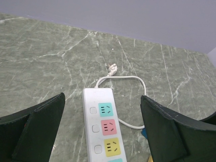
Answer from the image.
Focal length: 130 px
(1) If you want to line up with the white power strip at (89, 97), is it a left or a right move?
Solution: Left.
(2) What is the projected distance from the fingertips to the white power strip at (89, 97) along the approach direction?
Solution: 9.4 centimeters.
